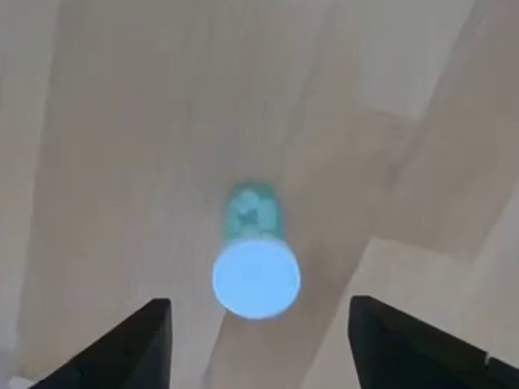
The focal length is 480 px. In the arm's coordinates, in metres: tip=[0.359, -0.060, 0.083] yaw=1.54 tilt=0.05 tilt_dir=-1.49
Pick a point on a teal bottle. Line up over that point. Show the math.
Teal bottle: at (257, 275)
Where the gripper would land: (254, 267)
Error right in the image ≈ 0.001 m
Error up in the image ≈ -0.002 m
Image right, in the arm's axes = (cos(yaw), sin(yaw)) = (cos(1.54), sin(1.54)) = (0.031, 1.000)
Image up, in the arm's axes = (-sin(yaw), cos(yaw)) = (-1.000, 0.031)
Move = error right × image right + error up × image up = 0.001 × (0.031, 1.000) + (-0.002) × (-1.000, 0.031) = (0.002, 0.001) m
Goal = tip + move = (0.359, -0.060) + (0.002, 0.001) = (0.361, -0.059) m
Length of the move = √(0.002² + 0.001²) = 0.002 m
Lined up already (within 0.02 m)? 0.002 < 0.02, so yes
